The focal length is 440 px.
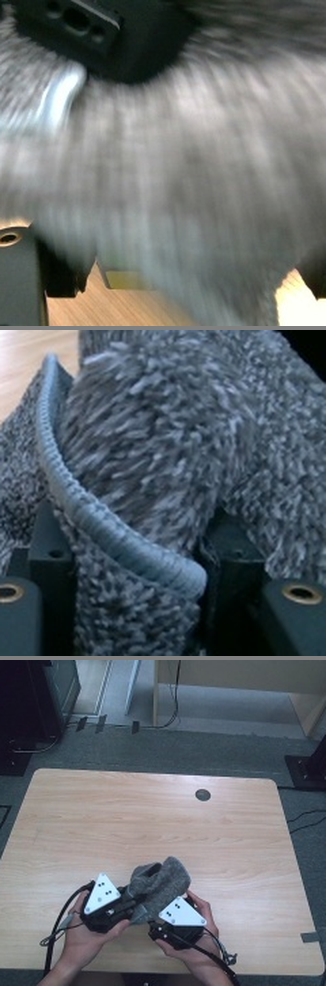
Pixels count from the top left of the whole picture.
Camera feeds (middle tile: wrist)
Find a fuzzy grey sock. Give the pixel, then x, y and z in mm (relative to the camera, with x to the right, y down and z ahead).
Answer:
(216,450), at (10, -8, 89)

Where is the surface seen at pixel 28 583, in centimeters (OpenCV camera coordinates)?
(-2.3, 1.6, 7.3)

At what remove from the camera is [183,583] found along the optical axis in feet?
0.269

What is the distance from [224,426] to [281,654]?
0.142ft

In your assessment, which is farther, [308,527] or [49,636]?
[308,527]

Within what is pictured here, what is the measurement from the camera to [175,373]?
9.1cm

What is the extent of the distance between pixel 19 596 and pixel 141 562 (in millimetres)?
23

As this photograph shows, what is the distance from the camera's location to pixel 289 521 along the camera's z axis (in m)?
0.099

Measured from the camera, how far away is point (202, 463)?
8.7 cm

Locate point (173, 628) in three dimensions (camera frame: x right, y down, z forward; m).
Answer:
(0.002, 0.025, 0.081)

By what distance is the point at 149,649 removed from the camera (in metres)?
0.081

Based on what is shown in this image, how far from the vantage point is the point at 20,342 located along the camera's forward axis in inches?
17.71

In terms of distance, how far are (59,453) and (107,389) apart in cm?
1.7

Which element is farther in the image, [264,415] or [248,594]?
[264,415]

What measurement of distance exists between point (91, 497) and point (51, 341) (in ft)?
1.400

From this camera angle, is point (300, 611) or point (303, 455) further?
point (303, 455)

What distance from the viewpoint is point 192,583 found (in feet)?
0.271

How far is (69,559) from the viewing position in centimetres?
7.8
